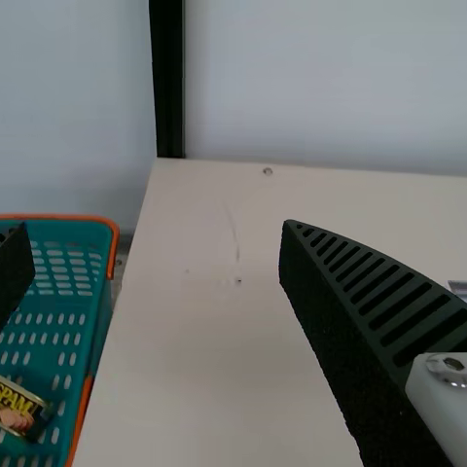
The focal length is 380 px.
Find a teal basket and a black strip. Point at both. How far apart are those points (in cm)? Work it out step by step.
Teal basket: pixel (47, 349), depth ≈ 60.6 cm
Black strip: pixel (172, 26), depth ≈ 45.6 cm
Gap in the image plane ≈ 48.4 cm
Depth gap = 60.6 - 45.6 = 15.0 cm
Straight-line distance = √(gap in the image plane² + depth gap²) = √(48.4² + 15.0²) = 50.7 cm
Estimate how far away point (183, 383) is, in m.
0.338
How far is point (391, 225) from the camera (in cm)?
47.6
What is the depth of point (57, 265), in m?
0.609
